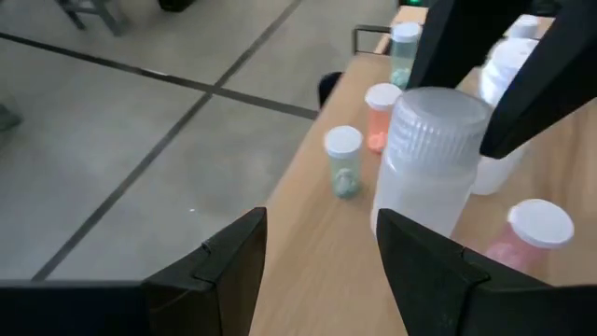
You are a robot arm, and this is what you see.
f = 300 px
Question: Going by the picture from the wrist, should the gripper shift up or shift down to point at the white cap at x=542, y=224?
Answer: down

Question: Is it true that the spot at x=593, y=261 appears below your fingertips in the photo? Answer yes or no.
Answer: Yes

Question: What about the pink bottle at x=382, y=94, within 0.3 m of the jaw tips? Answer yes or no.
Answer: Yes

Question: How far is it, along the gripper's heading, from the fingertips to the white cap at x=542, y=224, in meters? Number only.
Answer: 0.044

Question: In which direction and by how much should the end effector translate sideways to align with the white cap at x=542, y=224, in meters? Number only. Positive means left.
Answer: -0.118

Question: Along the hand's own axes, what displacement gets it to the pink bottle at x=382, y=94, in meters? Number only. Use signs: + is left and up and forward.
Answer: [-0.054, 0.031, 0.147]

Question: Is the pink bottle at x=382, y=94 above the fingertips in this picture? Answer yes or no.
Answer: Yes

